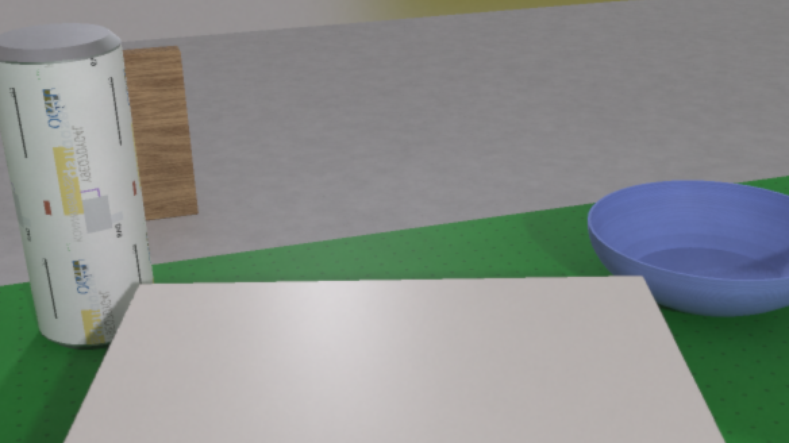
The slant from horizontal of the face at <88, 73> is 90 degrees.
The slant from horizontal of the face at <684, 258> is 0 degrees.
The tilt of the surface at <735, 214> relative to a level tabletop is 55 degrees.
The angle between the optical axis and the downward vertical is 67 degrees.
